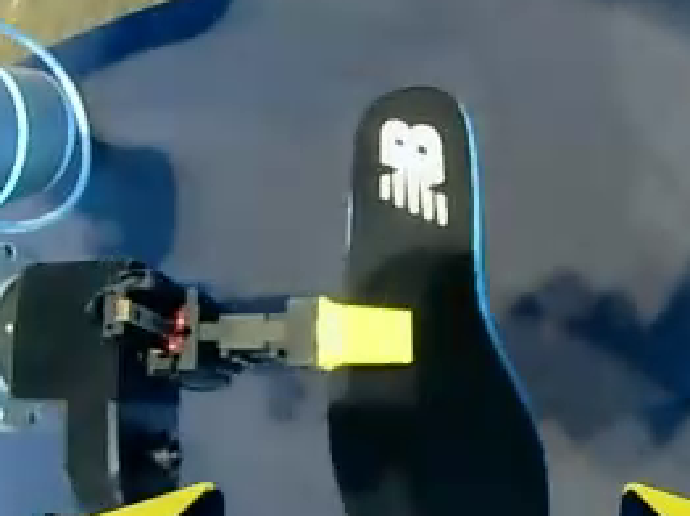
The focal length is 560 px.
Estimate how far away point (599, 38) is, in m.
0.49
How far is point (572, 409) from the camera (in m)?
0.47
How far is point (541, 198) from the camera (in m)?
0.49
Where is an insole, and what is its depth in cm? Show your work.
Location: (435, 440)
Edge pixels: (332, 387), (499, 349)
Apparent size = sqrt((499 - 332)^2 + (387 - 349)^2) = 171 px
Real size: about 7.1 cm
Distance = focal length * real size / apparent size = 560 * 7.1 / 171 = 23.3 cm
